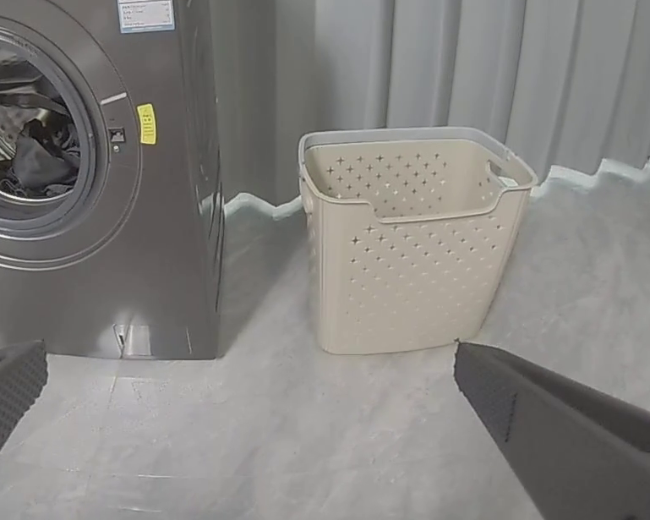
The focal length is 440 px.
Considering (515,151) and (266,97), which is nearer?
(266,97)

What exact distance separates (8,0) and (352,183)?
69.0 cm

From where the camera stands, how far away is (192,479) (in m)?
0.645

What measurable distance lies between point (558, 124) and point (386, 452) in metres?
1.072

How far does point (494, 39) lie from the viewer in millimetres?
1054

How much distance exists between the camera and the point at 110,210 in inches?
22.96

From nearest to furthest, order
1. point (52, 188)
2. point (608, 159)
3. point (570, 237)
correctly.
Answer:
point (52, 188) < point (570, 237) < point (608, 159)

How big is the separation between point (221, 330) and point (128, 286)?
0.836 feet

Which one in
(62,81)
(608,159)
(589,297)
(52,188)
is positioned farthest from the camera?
(608,159)

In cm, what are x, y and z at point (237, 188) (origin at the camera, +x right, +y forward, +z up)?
(-23.9, 119.0, 19.4)

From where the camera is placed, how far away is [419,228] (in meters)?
0.685

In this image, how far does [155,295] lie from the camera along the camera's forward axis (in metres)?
0.688

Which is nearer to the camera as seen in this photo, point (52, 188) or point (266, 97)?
point (52, 188)

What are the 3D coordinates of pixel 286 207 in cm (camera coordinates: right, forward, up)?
(-10.7, 122.7, 14.4)

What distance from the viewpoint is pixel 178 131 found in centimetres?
51.9

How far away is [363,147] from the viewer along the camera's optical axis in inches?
33.36

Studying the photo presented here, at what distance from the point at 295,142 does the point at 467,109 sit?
49.1cm

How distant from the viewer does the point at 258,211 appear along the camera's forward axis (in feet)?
4.020

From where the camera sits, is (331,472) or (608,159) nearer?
(331,472)

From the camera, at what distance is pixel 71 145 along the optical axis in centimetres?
73.1

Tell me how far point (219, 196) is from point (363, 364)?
0.425 metres

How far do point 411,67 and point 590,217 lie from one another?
2.303 feet

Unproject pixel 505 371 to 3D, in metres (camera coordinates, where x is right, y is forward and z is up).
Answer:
(0.039, 0.098, -0.026)
